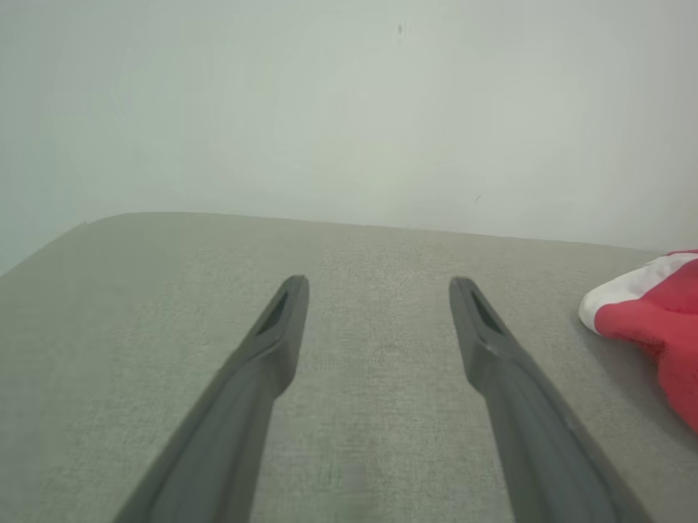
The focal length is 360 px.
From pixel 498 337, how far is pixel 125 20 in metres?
0.681

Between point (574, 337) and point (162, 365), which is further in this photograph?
point (574, 337)

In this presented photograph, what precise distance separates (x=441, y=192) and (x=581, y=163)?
0.258 meters

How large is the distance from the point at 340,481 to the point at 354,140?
0.527 m

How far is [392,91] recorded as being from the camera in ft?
1.861

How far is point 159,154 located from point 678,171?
0.941 m

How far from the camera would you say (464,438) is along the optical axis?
0.203 m

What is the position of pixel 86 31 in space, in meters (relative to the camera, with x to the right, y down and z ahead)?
(-0.387, -0.341, 0.528)

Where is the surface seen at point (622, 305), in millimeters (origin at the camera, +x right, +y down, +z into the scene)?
(217, 35, 263)

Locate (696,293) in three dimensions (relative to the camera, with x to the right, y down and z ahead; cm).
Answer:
(26.0, 2.4, 24.0)

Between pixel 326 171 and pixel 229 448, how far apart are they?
0.592 m

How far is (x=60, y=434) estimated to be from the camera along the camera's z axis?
0.192 m

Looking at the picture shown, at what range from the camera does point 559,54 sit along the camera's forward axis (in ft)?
1.776

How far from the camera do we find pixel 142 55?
21.38 inches

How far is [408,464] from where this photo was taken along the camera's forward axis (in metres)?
0.189

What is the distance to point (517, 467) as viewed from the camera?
0.062m

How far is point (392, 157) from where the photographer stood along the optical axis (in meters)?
0.612

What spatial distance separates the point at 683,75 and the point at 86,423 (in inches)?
35.34

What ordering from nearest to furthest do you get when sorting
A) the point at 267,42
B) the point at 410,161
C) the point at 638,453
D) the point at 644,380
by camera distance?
the point at 638,453 → the point at 644,380 → the point at 267,42 → the point at 410,161

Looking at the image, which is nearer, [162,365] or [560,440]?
[560,440]

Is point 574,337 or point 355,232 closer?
point 574,337

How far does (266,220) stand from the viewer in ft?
1.509

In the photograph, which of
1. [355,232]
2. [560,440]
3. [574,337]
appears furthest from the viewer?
[355,232]
